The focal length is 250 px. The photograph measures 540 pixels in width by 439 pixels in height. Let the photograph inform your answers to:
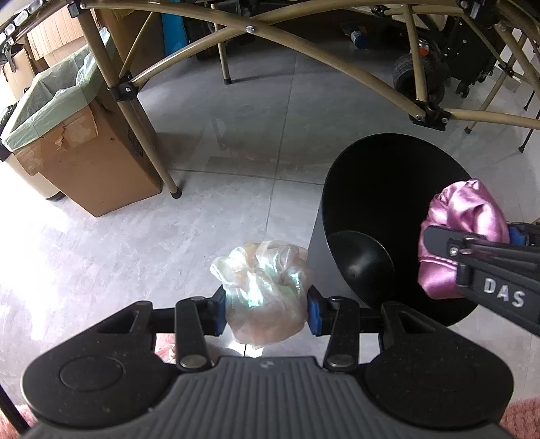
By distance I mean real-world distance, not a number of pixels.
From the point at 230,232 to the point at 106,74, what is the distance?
0.377 m

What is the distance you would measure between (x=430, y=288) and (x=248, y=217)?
419 mm

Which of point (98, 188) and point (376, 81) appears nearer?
point (376, 81)

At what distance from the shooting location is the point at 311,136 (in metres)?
0.607

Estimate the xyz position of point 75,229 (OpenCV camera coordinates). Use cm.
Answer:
(-52.0, 1.0, 53.3)

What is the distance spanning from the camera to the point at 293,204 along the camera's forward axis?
21.06 inches

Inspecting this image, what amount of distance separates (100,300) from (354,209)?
0.565m

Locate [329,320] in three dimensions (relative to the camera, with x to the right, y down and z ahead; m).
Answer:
(0.024, 0.038, 0.095)

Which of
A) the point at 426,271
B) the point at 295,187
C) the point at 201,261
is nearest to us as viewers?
the point at 426,271

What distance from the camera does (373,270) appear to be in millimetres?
471

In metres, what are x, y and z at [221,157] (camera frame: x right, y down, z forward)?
(-0.116, -0.167, 0.592)

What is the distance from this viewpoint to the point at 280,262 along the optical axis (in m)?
0.123

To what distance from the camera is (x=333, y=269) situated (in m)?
0.208

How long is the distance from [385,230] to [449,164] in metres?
0.217

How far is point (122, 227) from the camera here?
53.0cm

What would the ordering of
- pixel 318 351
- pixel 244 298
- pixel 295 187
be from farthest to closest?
pixel 295 187 > pixel 318 351 > pixel 244 298

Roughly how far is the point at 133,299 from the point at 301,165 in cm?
48.0

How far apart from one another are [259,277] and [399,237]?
15.62 inches

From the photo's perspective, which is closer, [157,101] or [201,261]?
[201,261]

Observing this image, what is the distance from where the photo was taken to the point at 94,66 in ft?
0.861

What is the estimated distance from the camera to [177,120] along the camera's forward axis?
65.3 cm

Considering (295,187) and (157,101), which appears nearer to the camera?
(295,187)

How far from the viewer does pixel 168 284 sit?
0.476m
